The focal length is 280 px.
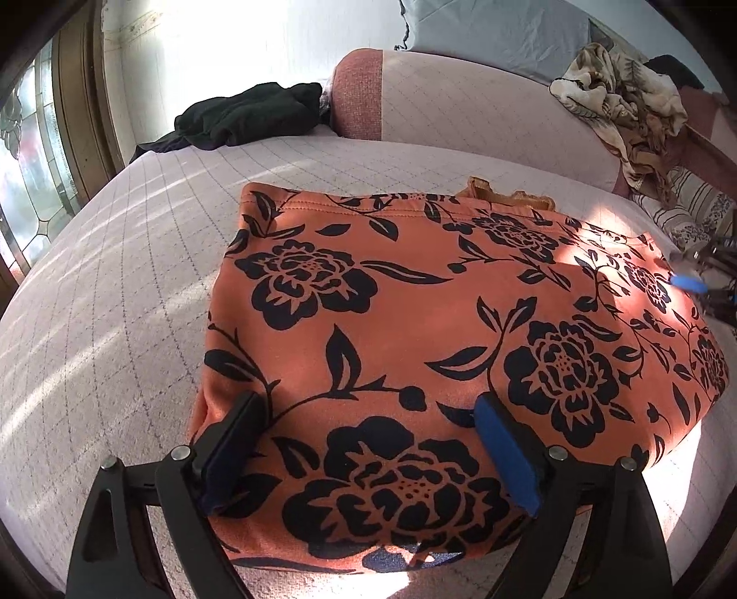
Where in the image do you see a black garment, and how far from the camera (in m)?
(248, 115), 0.354 m

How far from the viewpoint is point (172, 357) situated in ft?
0.44

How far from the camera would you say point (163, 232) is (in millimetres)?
221

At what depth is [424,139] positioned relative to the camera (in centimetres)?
46.3

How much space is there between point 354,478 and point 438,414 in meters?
0.04

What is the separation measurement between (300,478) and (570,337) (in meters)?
0.15

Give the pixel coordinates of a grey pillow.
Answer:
(498, 32)

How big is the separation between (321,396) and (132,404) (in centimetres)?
11.2

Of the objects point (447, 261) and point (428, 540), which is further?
point (447, 261)

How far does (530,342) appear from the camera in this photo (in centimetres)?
12.6

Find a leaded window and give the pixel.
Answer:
(27,152)

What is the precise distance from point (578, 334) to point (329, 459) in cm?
14.8

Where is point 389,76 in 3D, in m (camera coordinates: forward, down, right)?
(0.394, -0.458, 0.041)

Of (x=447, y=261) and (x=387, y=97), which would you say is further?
(x=387, y=97)

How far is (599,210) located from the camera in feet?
1.11

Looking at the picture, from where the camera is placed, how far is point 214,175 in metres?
0.32

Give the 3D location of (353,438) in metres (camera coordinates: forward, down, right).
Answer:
(0.096, 0.044, -0.005)

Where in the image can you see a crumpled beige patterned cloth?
(621, 106)

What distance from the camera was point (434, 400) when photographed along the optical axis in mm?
107

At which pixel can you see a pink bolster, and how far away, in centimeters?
[460,101], 40.8 centimeters

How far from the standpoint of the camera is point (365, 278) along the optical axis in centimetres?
15.2

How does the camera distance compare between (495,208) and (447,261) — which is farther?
(495,208)

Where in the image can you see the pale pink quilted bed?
(115, 286)
